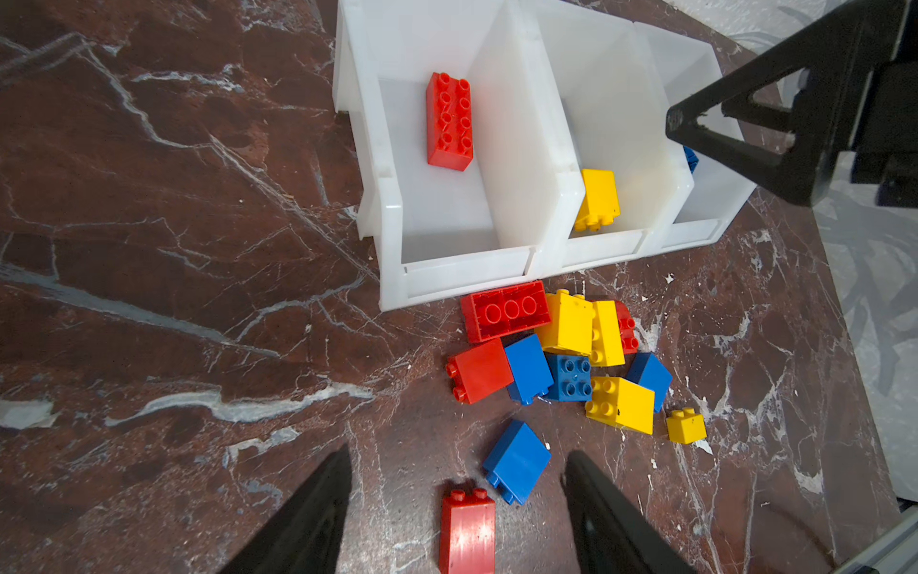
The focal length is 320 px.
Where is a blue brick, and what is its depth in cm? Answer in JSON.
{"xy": [516, 458], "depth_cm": 22.2}
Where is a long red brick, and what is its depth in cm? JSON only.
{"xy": [449, 122], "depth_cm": 24.2}
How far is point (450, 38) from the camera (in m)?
0.233
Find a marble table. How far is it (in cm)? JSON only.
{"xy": [174, 248], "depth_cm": 18.2}
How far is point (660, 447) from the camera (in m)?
0.297
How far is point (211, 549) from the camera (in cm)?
16.3
